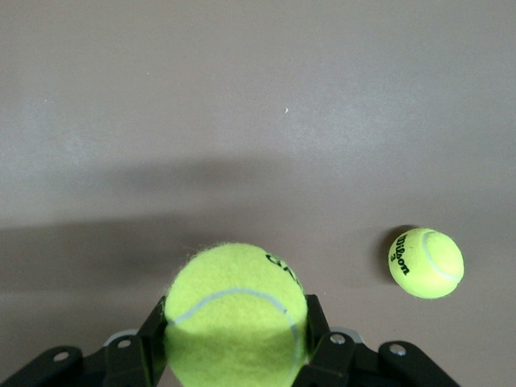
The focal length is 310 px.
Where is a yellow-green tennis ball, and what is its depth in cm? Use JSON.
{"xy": [237, 310], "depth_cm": 11.3}
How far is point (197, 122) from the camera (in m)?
0.331
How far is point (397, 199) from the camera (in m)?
0.333
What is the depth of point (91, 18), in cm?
32.0
